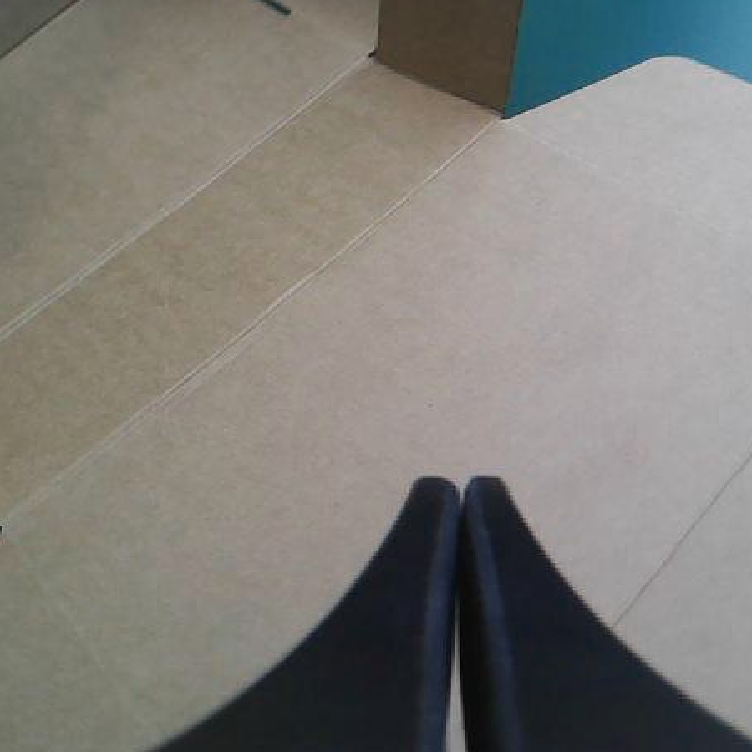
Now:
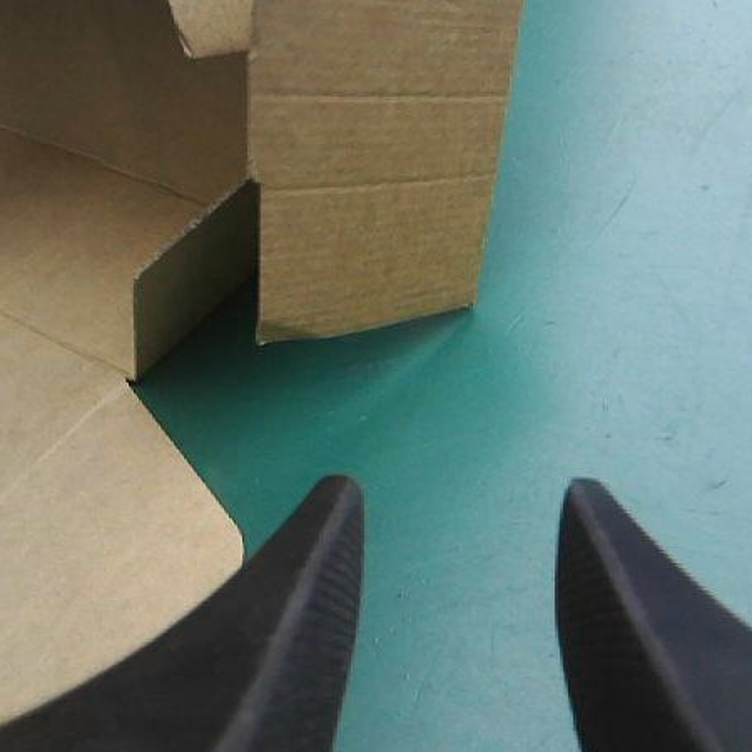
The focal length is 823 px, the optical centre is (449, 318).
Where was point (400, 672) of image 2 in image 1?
hidden
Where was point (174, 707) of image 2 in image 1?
on the gripper
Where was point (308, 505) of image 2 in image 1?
on the gripper
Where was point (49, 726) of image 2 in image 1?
on the gripper
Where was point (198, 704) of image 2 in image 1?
on the gripper
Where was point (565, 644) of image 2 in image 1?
on the gripper
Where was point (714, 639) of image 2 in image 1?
on the gripper
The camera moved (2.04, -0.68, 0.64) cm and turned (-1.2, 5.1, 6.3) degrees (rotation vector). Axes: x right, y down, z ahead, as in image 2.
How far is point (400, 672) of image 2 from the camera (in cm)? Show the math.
In image 1: hidden, so can't triangulate
Depth ≈ 24.7 cm
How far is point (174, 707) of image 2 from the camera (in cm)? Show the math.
In image 1: it moves with the camera, so can't triangulate
Depth ≈ 6.5 cm
